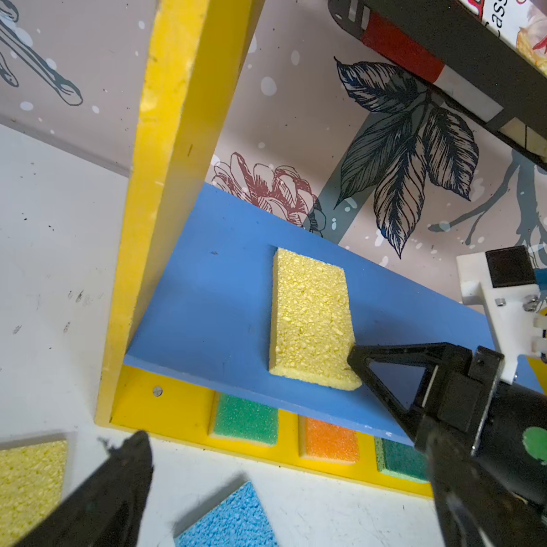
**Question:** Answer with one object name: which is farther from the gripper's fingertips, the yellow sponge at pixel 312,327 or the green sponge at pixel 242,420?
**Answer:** the green sponge

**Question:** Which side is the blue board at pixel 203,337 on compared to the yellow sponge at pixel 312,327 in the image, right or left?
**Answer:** left

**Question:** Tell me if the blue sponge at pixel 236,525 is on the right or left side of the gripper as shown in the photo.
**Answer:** left

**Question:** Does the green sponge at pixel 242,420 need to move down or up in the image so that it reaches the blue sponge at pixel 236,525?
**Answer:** down

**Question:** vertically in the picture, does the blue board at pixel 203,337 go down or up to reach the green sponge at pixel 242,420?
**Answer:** down

